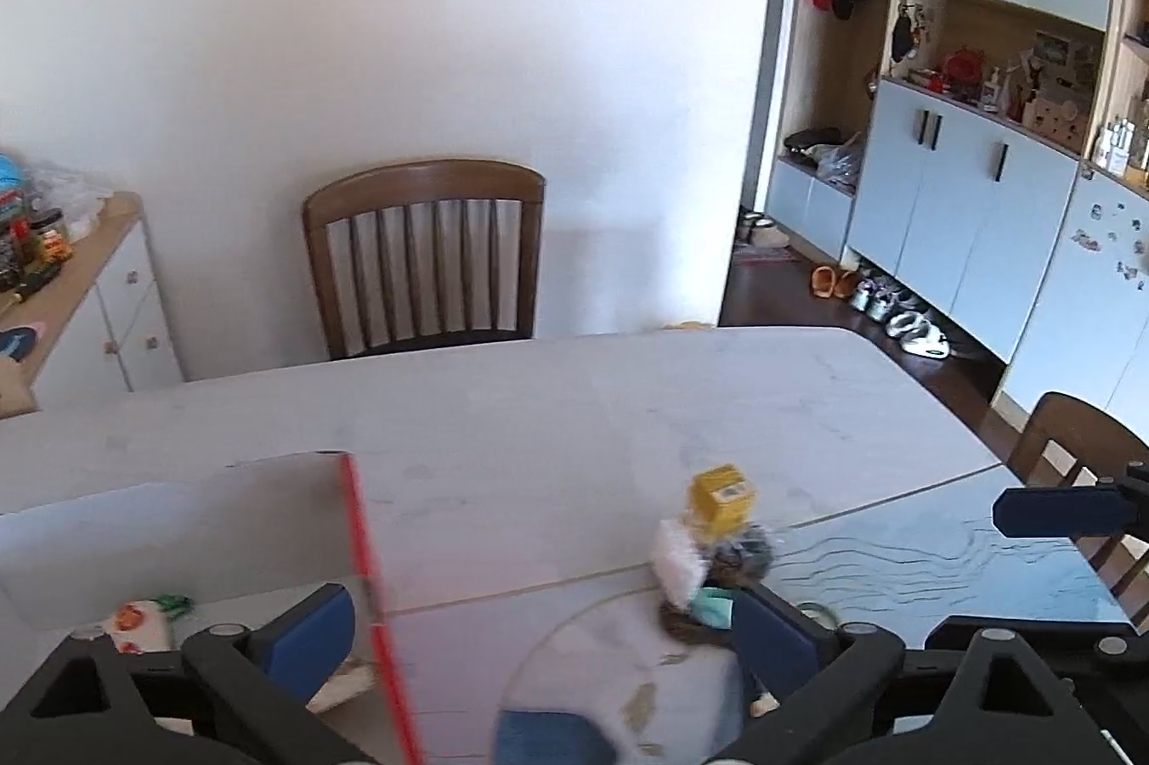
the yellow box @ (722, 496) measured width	45 mm
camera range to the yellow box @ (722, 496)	393 mm
